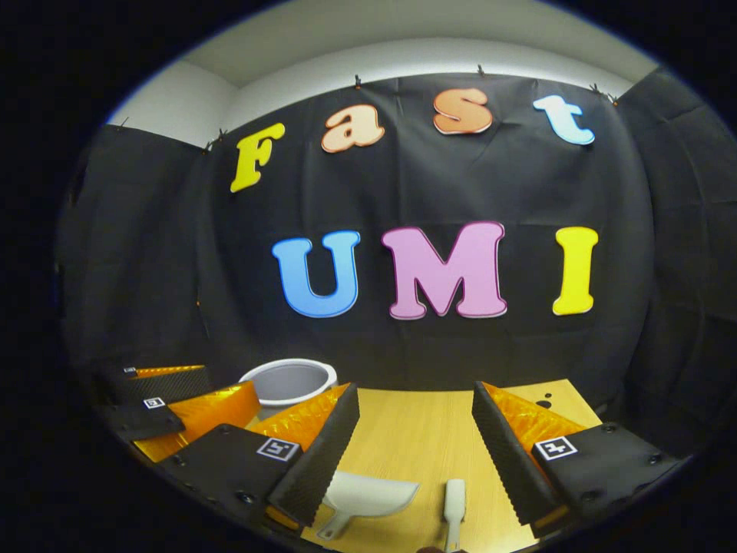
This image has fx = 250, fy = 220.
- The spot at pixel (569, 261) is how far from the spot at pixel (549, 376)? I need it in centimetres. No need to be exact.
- roughly 42 cm
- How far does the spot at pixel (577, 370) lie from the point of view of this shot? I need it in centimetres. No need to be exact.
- The camera is 51 cm from the spot at pixel (577, 370).
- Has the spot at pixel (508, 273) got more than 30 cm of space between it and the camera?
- yes
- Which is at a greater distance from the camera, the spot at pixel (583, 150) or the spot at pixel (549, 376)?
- The farther one is the spot at pixel (549, 376).
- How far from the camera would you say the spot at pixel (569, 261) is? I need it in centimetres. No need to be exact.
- I'd say 48 cm.
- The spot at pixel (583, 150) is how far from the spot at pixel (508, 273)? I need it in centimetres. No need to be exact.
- It comes to 50 cm.
